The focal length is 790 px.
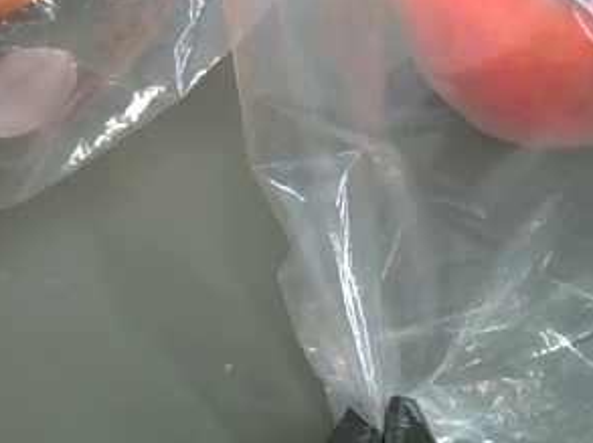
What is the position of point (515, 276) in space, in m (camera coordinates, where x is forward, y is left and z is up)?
(0.154, -0.044, -0.011)

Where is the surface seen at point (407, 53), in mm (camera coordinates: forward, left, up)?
(155, -22, 32)

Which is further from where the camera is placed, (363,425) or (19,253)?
(19,253)

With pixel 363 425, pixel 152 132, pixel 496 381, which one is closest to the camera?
pixel 363 425

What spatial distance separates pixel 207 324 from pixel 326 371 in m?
0.026

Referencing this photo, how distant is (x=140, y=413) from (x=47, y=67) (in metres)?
0.066

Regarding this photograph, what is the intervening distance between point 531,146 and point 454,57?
0.079 ft

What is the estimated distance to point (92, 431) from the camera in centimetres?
14.9

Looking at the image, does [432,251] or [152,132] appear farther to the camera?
[152,132]

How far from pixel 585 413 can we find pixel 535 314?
0.073 feet

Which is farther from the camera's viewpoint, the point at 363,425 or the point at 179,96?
the point at 179,96

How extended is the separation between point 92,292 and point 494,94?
88mm

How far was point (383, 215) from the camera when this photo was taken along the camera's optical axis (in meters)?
0.158

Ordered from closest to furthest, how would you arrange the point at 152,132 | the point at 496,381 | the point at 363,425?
the point at 363,425 < the point at 496,381 < the point at 152,132

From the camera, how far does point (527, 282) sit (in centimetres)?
15.4

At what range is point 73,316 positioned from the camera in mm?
160

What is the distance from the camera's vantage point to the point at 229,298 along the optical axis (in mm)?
164

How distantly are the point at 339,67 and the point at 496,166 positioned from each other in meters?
0.037

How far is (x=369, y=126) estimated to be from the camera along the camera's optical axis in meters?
0.161

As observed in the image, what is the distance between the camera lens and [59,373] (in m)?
0.154

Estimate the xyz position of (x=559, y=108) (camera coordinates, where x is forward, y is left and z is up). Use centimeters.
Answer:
(14.2, -4.8, 2.0)

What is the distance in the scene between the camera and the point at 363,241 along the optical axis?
156mm

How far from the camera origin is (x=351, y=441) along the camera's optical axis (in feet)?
0.384
